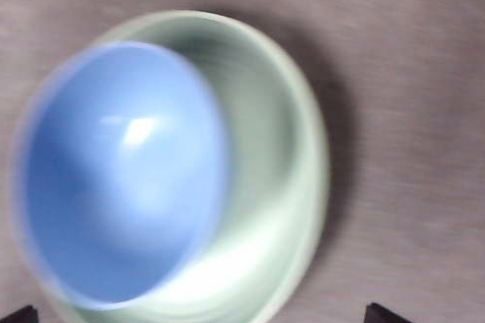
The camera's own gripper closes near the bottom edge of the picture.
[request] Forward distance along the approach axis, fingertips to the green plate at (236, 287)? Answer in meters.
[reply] about 0.119 m
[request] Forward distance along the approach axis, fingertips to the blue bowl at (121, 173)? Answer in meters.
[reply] about 0.180 m
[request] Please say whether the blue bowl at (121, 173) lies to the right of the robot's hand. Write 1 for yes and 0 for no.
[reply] 0
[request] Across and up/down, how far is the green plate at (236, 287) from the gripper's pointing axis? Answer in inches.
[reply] right 0.8 in, then down 2.4 in
